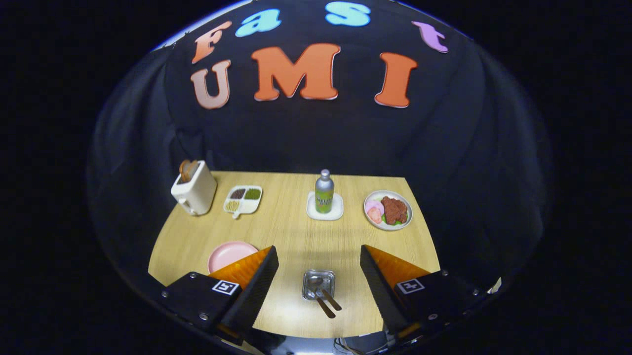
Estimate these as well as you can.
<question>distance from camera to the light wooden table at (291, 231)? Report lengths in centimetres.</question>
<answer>Roughly 52.4 centimetres</answer>
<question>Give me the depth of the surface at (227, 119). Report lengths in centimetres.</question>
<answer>Roughly 66.4 centimetres</answer>
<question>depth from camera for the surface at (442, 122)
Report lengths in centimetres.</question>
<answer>Roughly 54.2 centimetres</answer>
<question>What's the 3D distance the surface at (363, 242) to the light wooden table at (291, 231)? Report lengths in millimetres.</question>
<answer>Roughly 245 millimetres</answer>
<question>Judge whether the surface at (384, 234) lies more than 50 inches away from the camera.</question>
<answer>No</answer>
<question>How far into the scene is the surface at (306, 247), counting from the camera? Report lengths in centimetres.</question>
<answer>Roughly 47.8 centimetres</answer>
